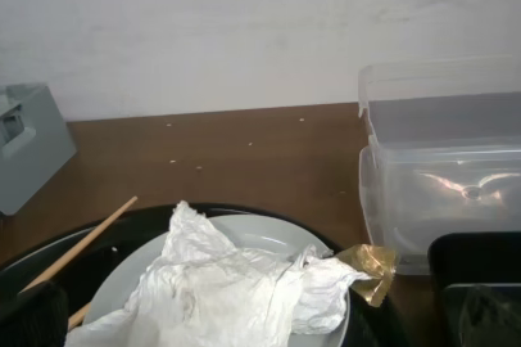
How far sideways must you move the gripper to be aligned with the plate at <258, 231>? left 0.005 metres
I'm aiming for the gold-brown wrapper: left or right from here? right
Need the left-right offset of the chopstick at <95, 231> wrt the fingertips. left 0.154 metres
Is the white napkin at <221, 300> positioned less than 0.3 metres from the arm's fingertips? Reply YES or NO. YES
